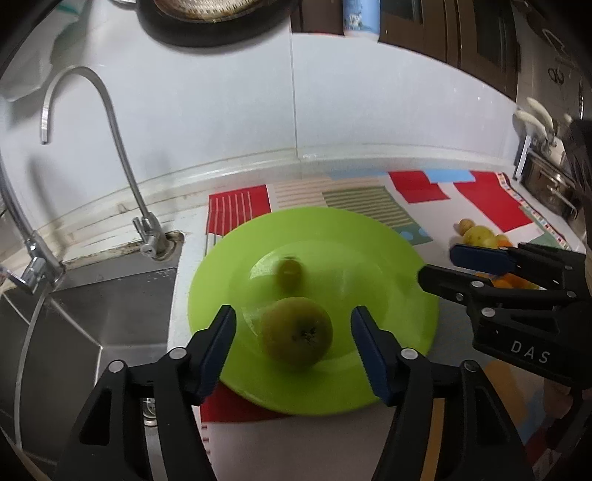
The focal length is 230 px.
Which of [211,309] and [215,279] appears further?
[215,279]

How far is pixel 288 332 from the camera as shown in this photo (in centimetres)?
13.2

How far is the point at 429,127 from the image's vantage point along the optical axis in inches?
13.24

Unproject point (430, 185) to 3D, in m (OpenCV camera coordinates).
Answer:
(0.247, -0.119, 0.345)

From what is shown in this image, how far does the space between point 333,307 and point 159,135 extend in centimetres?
32.7

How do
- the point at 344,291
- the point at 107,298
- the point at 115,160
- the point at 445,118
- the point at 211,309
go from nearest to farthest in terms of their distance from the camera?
the point at 211,309 → the point at 344,291 → the point at 107,298 → the point at 115,160 → the point at 445,118

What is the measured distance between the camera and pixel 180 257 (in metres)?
0.255

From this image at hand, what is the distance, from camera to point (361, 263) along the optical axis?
220 mm

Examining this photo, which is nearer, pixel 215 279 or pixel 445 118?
pixel 215 279

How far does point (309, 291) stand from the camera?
203mm

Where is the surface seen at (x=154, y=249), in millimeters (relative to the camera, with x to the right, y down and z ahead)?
(-173, -3, 244)

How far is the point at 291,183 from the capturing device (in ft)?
1.115

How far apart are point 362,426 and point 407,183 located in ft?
1.179

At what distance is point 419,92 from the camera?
11.20 inches

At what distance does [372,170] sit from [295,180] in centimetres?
13.6

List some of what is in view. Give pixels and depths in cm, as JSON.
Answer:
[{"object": "lime-green plate", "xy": [389, 296], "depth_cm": 18.9}, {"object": "large green fruit", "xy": [298, 333], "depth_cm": 13.2}]

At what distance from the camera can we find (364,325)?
0.093 metres

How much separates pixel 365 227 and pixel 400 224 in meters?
0.066
